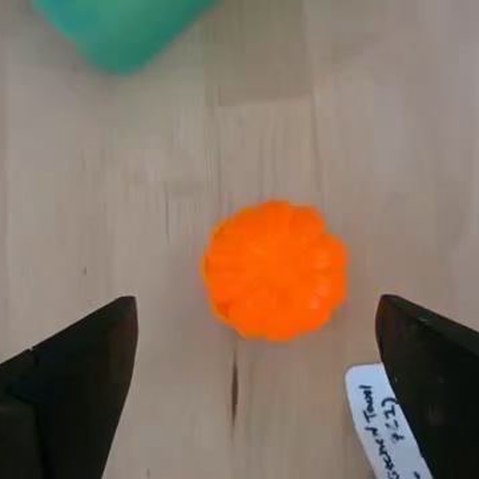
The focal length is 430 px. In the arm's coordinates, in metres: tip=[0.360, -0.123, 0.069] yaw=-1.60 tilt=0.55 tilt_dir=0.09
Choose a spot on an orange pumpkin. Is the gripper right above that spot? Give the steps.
Orange pumpkin: at (273, 265)
Spot straight below the gripper: (245, 321)
Offset right in the picture ~ 0.009 m
Offset up in the picture ~ 0.019 m
Picture right, in the arm's axes = (cos(yaw), sin(yaw)) = (cos(-1.60), sin(-1.60)) = (-0.029, -1.000)
Picture up, in the arm's axes = (-sin(yaw), cos(yaw)) = (1.000, -0.029)
Move = offset right * picture right + offset up * picture up = 0.009 * (-0.029, -1.000) + 0.019 * (1.000, -0.029) = (0.019, -0.010) m
Target = tip + move = (0.360, -0.123) + (0.019, -0.010) = (0.379, -0.133) m
Distance to move = sqrt(0.019**2 + (-0.010)**2) = 0.021 m
Lined up (within 0.02 m)? 0.021 >= 0.02, so no
